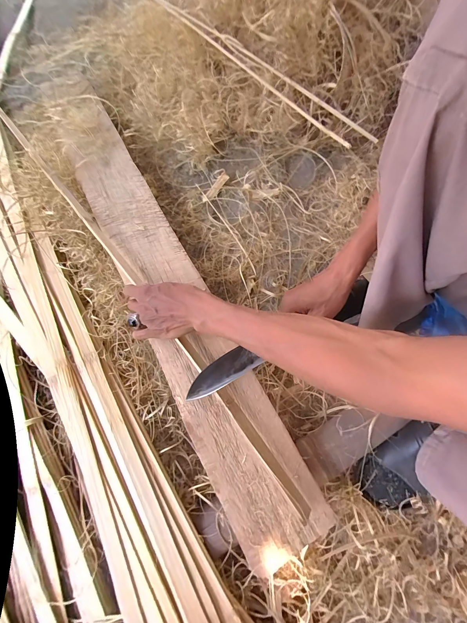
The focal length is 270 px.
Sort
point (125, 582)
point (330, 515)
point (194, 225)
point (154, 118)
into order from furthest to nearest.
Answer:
point (154, 118) → point (194, 225) → point (125, 582) → point (330, 515)

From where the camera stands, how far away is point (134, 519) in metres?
0.41

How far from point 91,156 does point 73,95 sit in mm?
226

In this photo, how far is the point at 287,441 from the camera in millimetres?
384

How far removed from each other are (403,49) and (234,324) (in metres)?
0.67

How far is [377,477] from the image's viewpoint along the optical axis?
429 millimetres

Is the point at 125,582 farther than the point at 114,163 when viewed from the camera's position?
No

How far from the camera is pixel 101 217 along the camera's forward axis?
0.54 metres

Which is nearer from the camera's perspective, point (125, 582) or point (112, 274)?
point (125, 582)

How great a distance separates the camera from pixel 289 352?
0.860 ft

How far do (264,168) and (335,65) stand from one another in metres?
0.25

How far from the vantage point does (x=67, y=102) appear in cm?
65.1

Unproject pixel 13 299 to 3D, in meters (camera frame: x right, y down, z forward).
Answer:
(-0.421, -0.024, 0.524)

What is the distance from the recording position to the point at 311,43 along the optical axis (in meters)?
0.54

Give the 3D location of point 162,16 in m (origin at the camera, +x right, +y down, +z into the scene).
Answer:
(-0.163, -0.676, 0.625)

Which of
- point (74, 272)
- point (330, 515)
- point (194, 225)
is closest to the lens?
point (330, 515)

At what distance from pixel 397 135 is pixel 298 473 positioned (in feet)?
1.26

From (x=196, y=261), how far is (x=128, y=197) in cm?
18.2

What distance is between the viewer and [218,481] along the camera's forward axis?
14.54 inches

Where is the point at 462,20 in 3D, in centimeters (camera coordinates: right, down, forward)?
(10.9, -13.8, 13.0)

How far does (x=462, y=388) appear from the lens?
0.17 meters

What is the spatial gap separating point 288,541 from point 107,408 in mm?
316

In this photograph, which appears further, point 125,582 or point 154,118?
point 154,118
